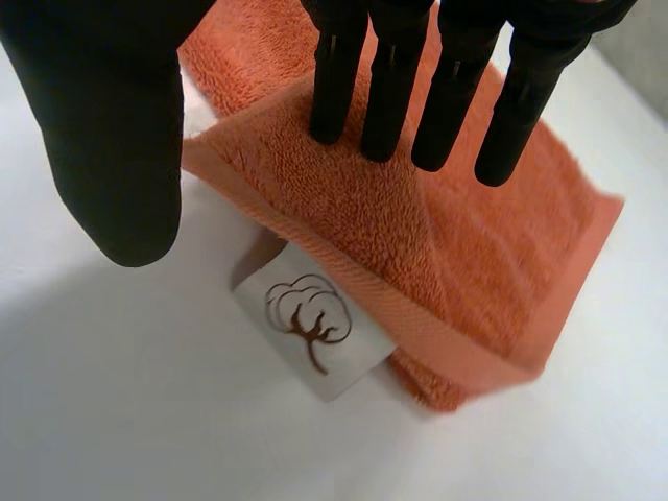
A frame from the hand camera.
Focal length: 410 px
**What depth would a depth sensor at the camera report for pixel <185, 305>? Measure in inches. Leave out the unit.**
7.4

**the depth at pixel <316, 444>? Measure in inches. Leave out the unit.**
7.0

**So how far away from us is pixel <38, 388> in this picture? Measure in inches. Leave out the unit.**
6.3

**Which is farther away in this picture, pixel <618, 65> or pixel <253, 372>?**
pixel <618, 65>

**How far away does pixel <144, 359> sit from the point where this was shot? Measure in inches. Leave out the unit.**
6.8

